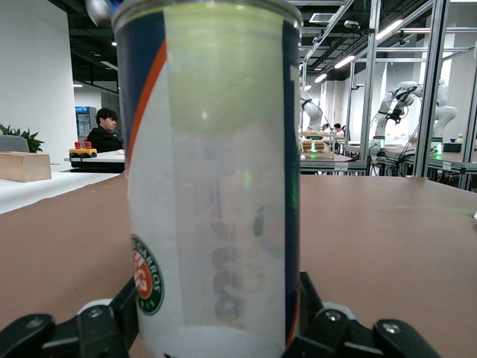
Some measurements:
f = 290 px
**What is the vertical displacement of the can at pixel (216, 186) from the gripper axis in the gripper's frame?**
6.7 centimeters up

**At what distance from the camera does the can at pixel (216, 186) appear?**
9.5 centimeters

